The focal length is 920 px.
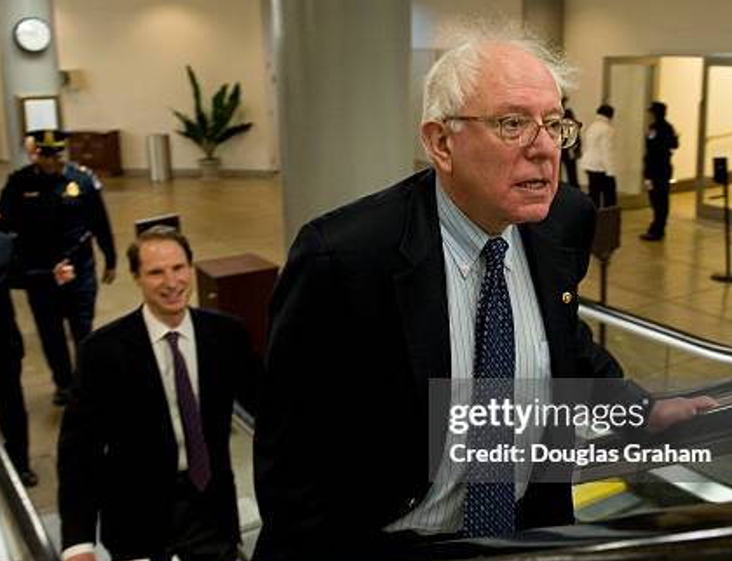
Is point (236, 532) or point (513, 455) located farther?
point (236, 532)

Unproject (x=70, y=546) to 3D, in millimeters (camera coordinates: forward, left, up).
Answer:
(3041, 995, -895)

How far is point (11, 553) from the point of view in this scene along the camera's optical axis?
4494 millimetres

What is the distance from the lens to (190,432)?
126 inches

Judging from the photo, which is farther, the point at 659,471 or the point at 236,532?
the point at 236,532

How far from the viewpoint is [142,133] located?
1937 centimetres

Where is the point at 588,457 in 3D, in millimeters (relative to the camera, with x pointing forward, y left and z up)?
(2206, -531, -423)

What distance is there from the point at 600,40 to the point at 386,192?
48.4 ft

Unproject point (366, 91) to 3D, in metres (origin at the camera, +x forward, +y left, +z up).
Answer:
(4.94, 0.00, 1.01)

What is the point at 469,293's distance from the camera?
1.91 m

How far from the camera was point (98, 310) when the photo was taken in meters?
9.24

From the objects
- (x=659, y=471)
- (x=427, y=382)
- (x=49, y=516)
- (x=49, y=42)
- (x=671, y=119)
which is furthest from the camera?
(x=671, y=119)

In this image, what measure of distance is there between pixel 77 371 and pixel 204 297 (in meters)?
3.92

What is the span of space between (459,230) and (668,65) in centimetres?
1529

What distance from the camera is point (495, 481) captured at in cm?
190

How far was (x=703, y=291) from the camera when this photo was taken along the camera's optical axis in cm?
1006

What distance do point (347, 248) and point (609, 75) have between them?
1476 centimetres

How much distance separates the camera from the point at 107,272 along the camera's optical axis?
660 centimetres

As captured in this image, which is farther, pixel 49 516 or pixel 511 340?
pixel 49 516

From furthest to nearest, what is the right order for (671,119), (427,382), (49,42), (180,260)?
(671,119), (49,42), (180,260), (427,382)

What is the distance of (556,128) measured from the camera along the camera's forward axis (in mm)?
1830

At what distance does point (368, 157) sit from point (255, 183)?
13592mm

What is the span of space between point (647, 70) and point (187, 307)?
44.9 ft
